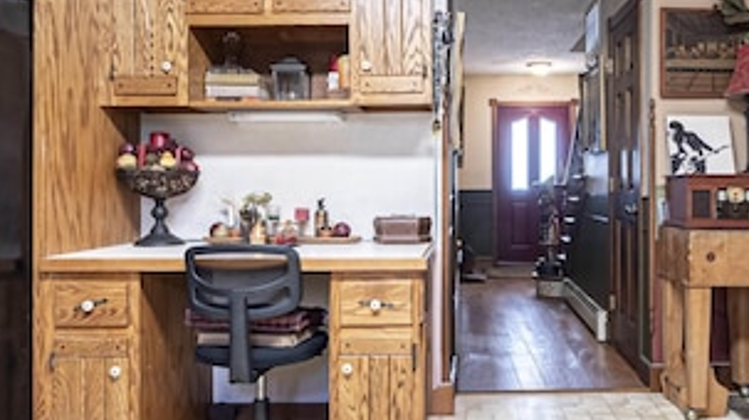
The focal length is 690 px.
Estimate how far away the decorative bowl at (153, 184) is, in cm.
286.3
